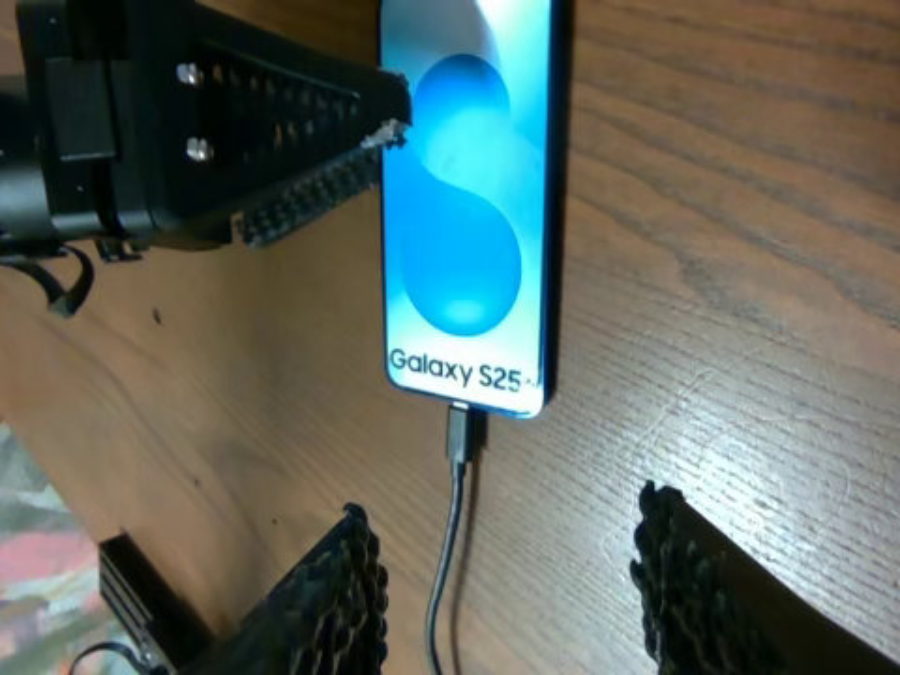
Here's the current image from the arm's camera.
how far from the phone are the gripper tips right now
No need to be exact. Estimated at 16 centimeters.
